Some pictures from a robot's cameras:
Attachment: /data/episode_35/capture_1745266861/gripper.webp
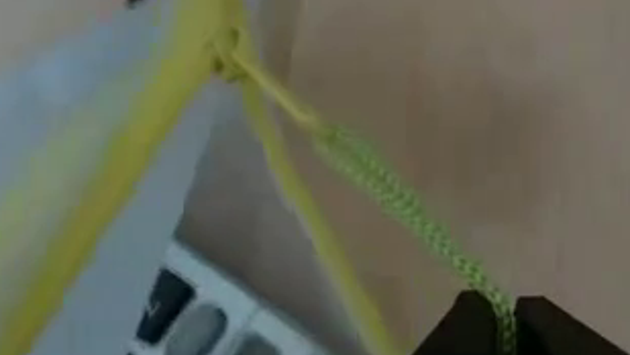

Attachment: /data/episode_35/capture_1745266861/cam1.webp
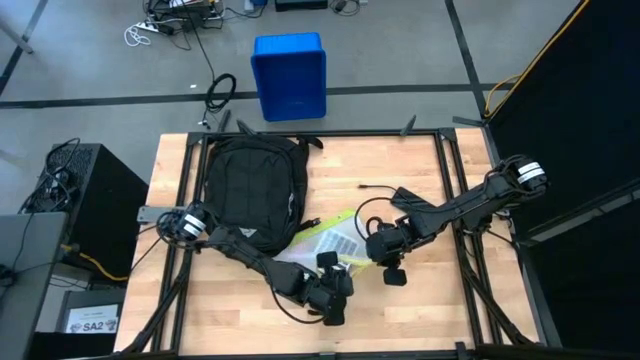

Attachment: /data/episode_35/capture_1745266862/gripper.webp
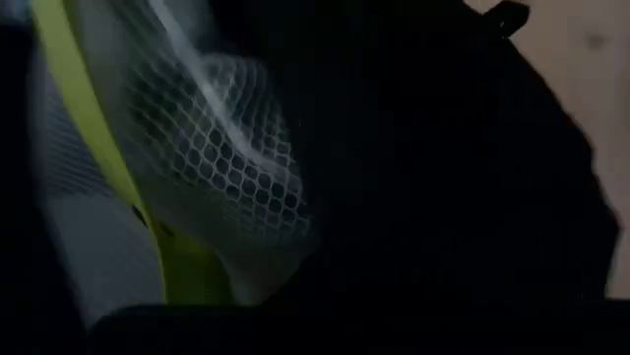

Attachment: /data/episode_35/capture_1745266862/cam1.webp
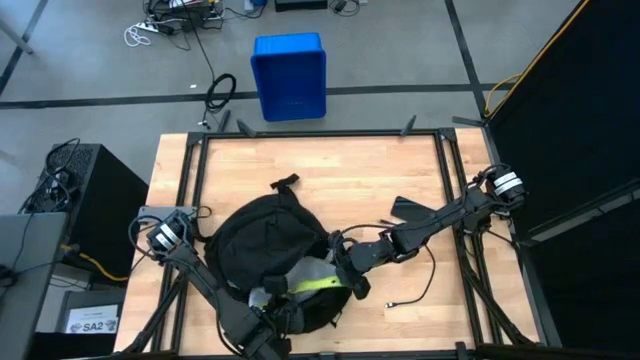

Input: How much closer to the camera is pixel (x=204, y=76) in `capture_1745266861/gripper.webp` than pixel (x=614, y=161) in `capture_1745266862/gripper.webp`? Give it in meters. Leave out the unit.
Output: 0.029
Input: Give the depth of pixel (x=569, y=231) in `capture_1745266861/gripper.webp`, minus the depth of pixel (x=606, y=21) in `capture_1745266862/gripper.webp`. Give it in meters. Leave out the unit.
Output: -0.027
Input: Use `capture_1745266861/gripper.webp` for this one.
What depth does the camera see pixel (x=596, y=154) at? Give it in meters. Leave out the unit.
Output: 0.178
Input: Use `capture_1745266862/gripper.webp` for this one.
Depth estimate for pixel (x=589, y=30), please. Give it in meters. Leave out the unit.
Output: 0.203
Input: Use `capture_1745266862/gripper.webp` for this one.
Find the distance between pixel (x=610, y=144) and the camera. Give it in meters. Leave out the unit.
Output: 0.186
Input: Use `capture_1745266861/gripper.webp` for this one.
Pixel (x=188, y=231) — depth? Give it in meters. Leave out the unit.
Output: 0.209
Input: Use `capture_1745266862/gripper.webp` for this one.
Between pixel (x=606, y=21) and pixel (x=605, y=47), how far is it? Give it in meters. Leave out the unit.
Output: 0.019
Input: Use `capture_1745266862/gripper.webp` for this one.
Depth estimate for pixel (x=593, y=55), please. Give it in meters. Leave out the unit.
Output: 0.198
